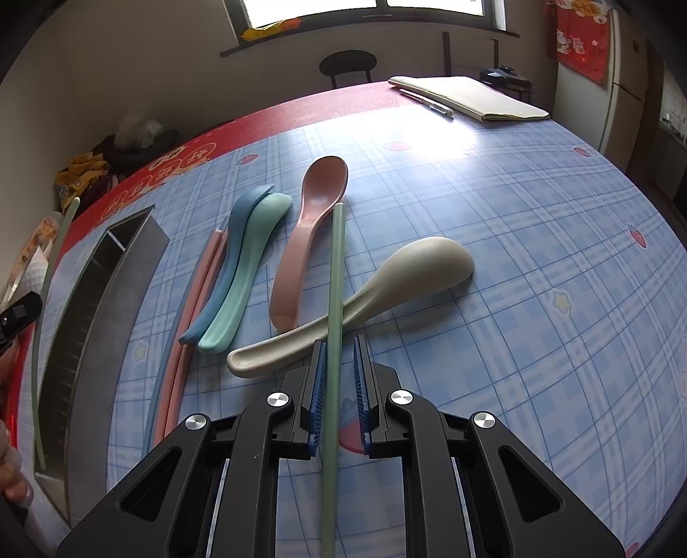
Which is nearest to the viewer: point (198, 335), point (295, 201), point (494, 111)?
point (198, 335)

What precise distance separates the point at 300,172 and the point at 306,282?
0.446 feet

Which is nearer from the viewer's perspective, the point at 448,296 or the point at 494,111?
the point at 448,296

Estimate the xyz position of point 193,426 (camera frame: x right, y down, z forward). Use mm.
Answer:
(-43, 41, 62)

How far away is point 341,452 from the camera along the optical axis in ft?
0.334

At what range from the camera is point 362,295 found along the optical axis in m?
0.135

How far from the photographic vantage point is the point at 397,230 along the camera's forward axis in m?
0.172

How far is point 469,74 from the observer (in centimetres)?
95.2

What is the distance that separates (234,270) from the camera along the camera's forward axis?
0.168m

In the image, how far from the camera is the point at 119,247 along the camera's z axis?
0.739 ft

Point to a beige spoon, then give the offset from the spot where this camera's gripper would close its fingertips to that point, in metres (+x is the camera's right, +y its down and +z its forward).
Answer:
[421,266], offset (0.041, -0.046, 0.002)

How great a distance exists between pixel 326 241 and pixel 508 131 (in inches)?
11.17

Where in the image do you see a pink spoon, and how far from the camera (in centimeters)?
(309,232), 15.8 centimeters

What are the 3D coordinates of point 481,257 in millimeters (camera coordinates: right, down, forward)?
(88, -17, 146)

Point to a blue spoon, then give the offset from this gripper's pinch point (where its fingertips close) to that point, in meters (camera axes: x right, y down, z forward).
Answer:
[238,232], offset (-0.072, -0.074, 0.047)

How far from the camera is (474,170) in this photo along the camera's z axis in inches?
7.86

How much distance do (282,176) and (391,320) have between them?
18.6cm

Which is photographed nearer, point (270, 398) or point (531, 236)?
point (270, 398)

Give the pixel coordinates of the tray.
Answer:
(99, 309)

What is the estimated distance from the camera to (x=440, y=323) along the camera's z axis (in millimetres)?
129

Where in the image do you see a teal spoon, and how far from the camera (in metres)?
(253,258), 0.172 metres

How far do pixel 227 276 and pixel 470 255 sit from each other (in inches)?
6.05

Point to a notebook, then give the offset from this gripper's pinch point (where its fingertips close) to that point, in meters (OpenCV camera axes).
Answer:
[472, 97], offset (0.215, -0.339, 0.176)
